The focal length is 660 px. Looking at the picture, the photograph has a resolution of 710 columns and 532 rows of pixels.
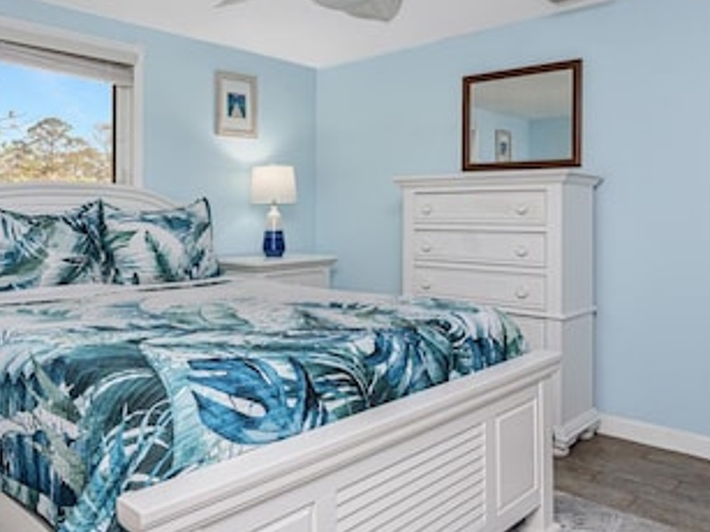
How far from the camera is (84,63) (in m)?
3.45

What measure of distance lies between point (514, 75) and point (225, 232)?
6.73 feet

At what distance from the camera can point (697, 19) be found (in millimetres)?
3305

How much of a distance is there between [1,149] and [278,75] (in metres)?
2.10

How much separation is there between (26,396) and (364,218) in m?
3.26

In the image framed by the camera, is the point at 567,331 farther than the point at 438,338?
Yes

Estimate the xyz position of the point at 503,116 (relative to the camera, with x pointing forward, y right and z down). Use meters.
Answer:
(4.01, 0.86, -0.91)

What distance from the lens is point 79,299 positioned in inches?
102

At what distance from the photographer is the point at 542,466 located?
99.7 inches

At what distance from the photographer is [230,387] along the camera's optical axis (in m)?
1.53

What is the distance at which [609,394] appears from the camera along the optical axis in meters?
3.76

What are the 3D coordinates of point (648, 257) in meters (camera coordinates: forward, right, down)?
(3.60, 1.45, -0.07)

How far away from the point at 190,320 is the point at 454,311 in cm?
92

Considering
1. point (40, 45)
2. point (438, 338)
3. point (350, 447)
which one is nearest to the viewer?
point (350, 447)

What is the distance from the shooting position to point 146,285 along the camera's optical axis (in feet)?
10.1

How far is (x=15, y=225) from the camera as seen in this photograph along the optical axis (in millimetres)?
2775

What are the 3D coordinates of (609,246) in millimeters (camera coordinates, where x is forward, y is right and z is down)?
(3716, 1310, -130)

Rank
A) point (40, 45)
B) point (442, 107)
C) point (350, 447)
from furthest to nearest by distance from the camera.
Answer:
point (442, 107) > point (40, 45) > point (350, 447)

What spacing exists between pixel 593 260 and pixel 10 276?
9.57 ft

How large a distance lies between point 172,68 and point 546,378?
276cm

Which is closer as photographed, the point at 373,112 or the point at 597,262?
the point at 597,262

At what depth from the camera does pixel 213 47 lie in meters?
4.11

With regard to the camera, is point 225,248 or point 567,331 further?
point 225,248
